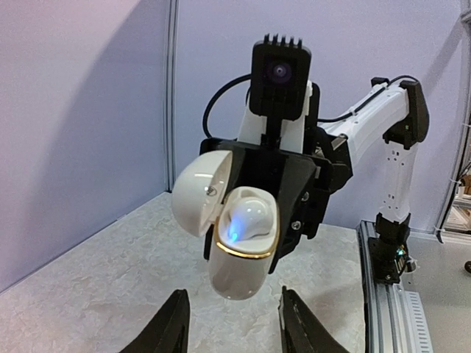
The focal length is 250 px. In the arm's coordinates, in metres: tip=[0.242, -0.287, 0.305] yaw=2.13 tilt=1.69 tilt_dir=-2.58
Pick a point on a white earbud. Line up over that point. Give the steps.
White earbud: pixel (251, 215)
Going straight down, the gripper lands at: (234, 302)
Offset right in the picture ≈ 0.003 m
Offset up in the picture ≈ -0.001 m
Picture right, in the arm's axes = (cos(yaw), sin(yaw)) = (cos(2.13), sin(2.13)) = (-0.531, 0.848)
Picture up, in the arm's axes = (-sin(yaw), cos(yaw)) = (-0.848, -0.531)
Move = offset right * picture right + offset up * picture up = 0.003 * (-0.531, 0.848) + (-0.001) * (-0.848, -0.531) = (-0.001, 0.003) m
Target = tip + move = (0.242, -0.287) + (-0.001, 0.003) = (0.241, -0.284) m
Distance to move = sqrt((-0.001)^2 + 0.003^2) = 0.003 m
Lined up before moving (within 0.02 m)? 0.003 < 0.02, so yes
